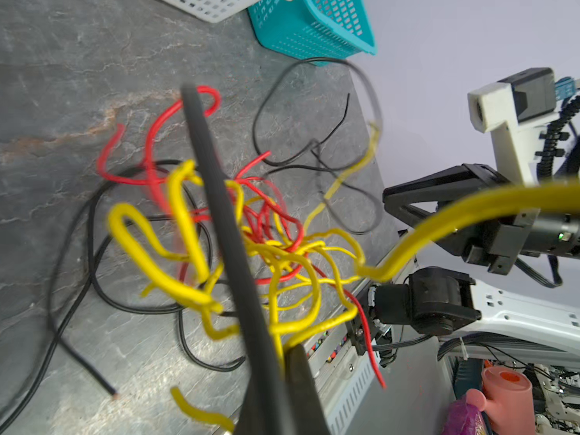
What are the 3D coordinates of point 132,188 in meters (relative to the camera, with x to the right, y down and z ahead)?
(-0.133, -0.023, 0.214)

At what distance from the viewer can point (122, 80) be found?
226mm

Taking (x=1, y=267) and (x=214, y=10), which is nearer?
(x=1, y=267)

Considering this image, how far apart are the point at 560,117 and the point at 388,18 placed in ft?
1.880

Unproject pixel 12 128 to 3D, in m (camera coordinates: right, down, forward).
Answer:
(-0.186, -0.055, 0.164)

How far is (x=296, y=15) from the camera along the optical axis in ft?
1.098

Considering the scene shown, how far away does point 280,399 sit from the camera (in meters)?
0.065

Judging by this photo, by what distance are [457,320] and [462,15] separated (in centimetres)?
58.9

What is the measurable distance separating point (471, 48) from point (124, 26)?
0.664m

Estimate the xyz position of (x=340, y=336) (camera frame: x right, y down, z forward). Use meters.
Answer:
(0.074, 0.165, 0.403)

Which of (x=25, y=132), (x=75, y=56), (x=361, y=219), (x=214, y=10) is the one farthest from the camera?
(x=361, y=219)

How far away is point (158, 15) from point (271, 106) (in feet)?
0.558

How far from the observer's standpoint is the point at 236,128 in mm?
322

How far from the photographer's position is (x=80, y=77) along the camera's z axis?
201mm

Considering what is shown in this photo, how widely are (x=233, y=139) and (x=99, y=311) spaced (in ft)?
0.695

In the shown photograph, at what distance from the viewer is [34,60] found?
17.9cm

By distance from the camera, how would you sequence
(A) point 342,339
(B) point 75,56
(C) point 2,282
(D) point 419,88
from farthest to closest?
1. (D) point 419,88
2. (A) point 342,339
3. (B) point 75,56
4. (C) point 2,282

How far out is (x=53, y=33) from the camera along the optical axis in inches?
7.54

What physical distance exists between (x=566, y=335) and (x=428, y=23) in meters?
0.608

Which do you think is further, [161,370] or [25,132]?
[161,370]

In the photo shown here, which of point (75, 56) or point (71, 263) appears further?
point (75, 56)

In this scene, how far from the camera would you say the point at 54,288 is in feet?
0.543

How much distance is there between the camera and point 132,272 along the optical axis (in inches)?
7.97
